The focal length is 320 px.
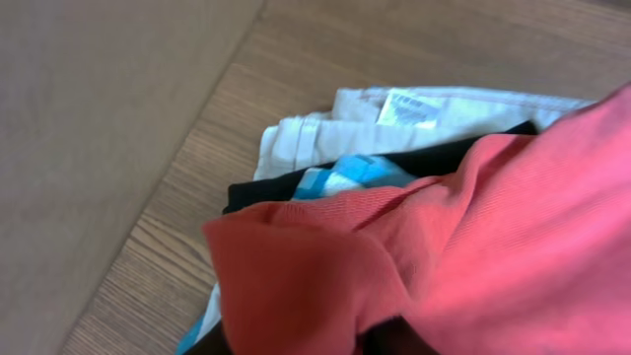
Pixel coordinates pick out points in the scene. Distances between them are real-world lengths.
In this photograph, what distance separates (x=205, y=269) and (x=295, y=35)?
0.823 feet

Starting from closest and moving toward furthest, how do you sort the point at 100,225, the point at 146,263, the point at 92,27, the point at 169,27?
the point at 92,27 < the point at 169,27 < the point at 100,225 < the point at 146,263

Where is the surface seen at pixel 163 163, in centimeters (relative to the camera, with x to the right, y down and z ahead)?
(-15.1, -1.5, 31.3)

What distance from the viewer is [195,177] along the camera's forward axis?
1.036ft

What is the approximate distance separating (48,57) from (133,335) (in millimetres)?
239

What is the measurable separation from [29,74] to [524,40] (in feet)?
1.28

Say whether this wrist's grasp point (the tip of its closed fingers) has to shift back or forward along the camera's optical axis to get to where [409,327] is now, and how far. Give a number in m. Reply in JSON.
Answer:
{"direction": "back", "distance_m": 0.032}

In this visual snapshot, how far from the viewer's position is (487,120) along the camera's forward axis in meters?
0.23

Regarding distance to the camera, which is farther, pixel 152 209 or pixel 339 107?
pixel 152 209

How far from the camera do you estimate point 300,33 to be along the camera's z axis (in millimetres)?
336

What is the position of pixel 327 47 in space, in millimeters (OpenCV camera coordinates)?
(12, -134, 329)

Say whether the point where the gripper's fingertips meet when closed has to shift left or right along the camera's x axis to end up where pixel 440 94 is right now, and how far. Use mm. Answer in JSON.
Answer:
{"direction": "right", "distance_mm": 90}

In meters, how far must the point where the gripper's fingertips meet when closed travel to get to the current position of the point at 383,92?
0.18

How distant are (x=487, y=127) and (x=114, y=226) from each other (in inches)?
12.72

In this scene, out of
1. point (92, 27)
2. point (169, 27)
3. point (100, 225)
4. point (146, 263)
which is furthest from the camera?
point (146, 263)

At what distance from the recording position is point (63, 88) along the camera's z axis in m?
0.20

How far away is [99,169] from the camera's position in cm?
25.0

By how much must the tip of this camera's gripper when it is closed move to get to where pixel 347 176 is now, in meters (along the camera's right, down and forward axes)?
(0.018, -0.035, 0.083)

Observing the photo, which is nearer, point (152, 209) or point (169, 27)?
point (169, 27)

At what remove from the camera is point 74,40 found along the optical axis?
193 mm

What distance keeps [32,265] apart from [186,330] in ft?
0.42

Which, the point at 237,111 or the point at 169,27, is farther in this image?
the point at 237,111

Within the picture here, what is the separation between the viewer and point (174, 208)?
1.023 feet

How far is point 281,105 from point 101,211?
0.612ft

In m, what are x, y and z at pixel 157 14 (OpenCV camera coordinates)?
(-0.119, -0.122, 0.237)

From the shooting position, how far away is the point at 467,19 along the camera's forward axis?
1.037 ft

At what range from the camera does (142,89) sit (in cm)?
25.4
